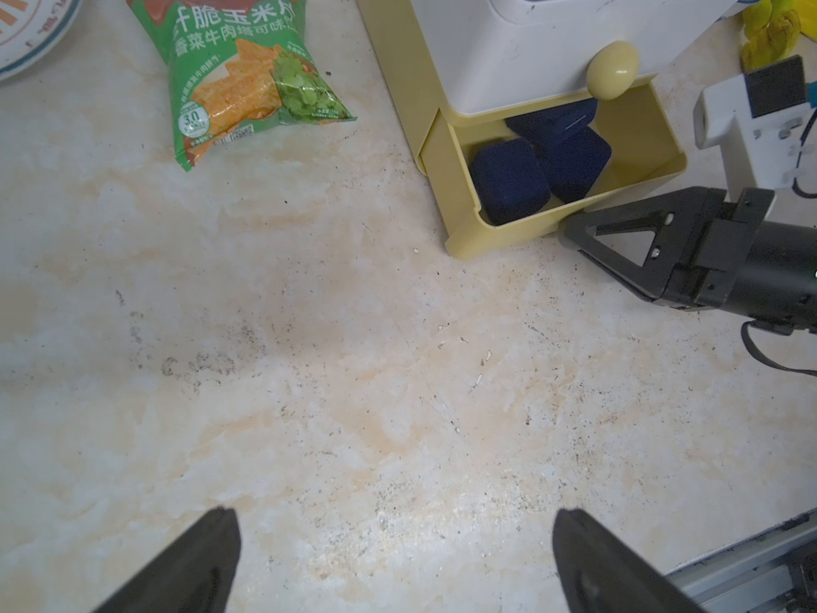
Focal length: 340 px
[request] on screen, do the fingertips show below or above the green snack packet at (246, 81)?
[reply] The fingertips appear below the green snack packet at (246, 81) in the 2D image.
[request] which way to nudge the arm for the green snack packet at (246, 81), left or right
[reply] Easy: left.
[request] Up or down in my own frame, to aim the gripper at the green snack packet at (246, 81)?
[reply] Move up.
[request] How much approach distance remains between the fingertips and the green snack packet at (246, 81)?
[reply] Looks like 0.20 meters.
